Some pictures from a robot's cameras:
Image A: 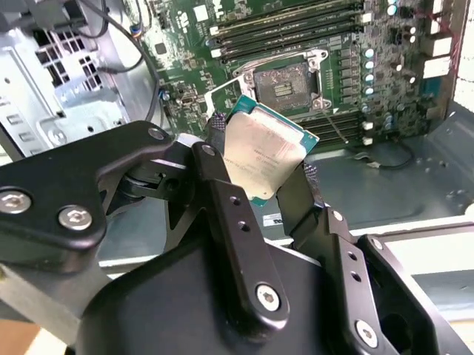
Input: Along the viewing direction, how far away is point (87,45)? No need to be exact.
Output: Around 33 cm.
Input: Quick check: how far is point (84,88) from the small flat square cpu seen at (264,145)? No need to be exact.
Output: Just about 26 cm.
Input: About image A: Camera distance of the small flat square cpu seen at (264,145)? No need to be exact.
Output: Its depth is about 14 cm.
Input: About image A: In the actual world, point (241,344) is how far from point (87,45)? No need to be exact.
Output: 37 cm or so.
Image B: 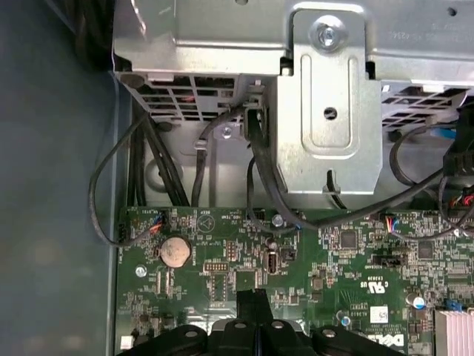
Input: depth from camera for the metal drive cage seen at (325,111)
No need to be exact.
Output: Its depth is about 13 cm.
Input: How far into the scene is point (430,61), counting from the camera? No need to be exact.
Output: Depth: 14 cm.
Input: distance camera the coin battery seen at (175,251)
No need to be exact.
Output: Close to 20 cm.
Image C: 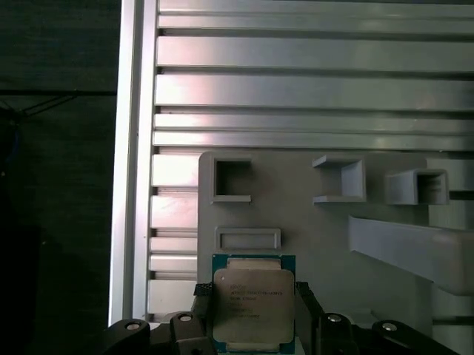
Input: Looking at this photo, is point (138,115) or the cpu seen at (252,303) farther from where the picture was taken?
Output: It's point (138,115).
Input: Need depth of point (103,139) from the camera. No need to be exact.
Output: The camera is 114 cm from point (103,139).
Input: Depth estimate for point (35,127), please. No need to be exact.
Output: It's 115 cm away.
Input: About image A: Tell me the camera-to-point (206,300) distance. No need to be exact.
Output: 6 cm, roughly.
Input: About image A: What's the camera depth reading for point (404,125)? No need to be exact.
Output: Its depth is about 35 cm.
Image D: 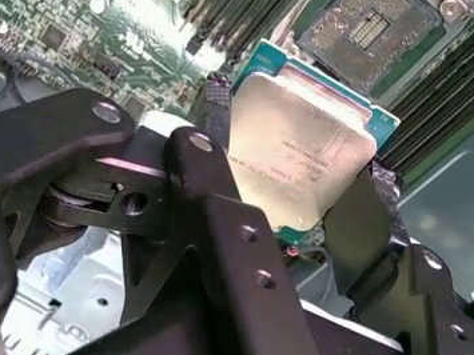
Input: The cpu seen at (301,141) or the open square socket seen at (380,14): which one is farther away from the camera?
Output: The open square socket is further away.
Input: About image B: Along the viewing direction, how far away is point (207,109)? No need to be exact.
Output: The depth is 19 cm.
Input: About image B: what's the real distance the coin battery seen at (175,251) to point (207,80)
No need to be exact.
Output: 11 cm or so.
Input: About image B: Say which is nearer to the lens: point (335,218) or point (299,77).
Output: Point (299,77), I think.
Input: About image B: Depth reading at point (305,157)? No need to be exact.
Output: Point (305,157) sits about 13 cm away.
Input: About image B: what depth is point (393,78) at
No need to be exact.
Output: 14 cm, roughly.
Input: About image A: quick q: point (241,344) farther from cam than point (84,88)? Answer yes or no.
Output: no
